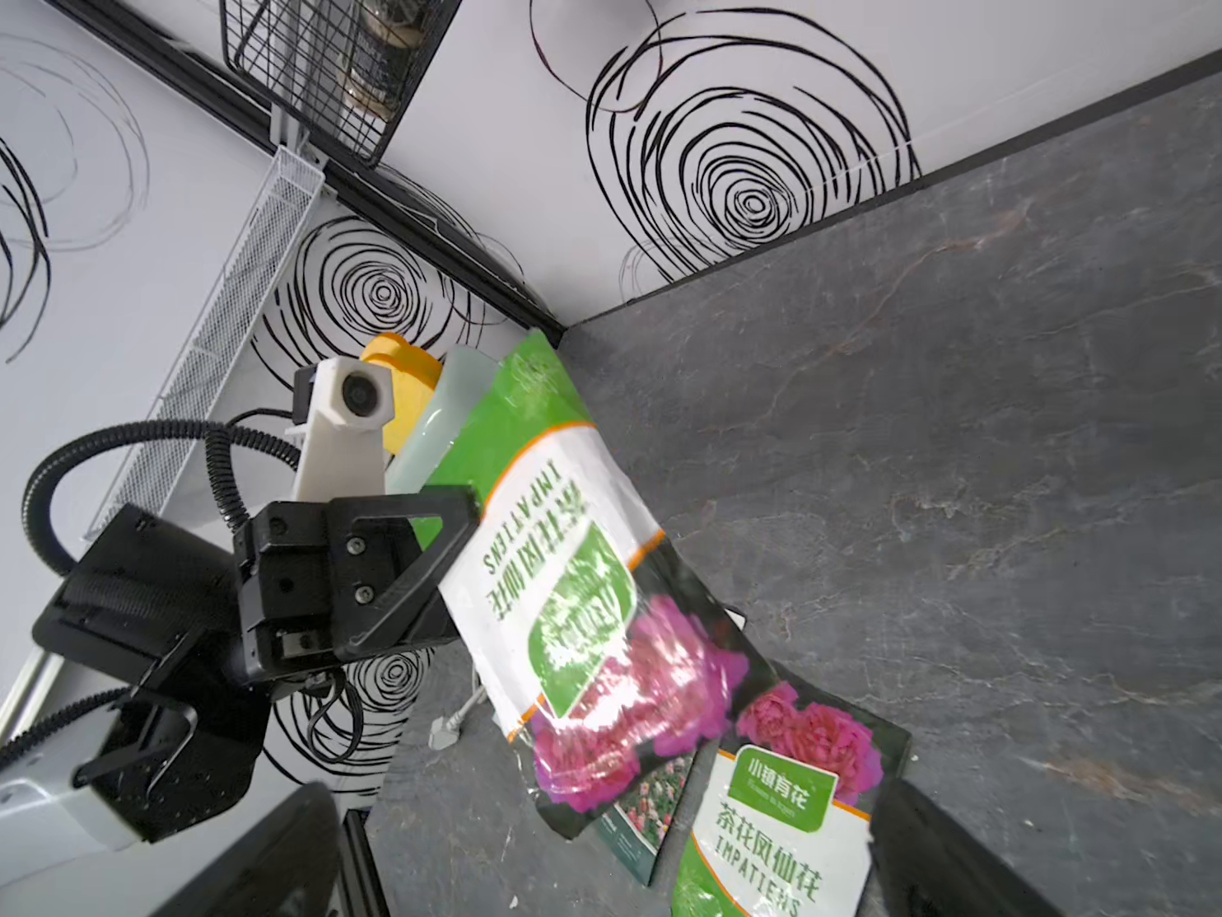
what length is the flower-field packet at (622, 671)
Give it in centimeters. Round it.
=> 14 cm
Work out how far the flower-field packet at (622, 671) is from the camera's viewpoint. Give it in centimeters. Round it.
=> 18 cm
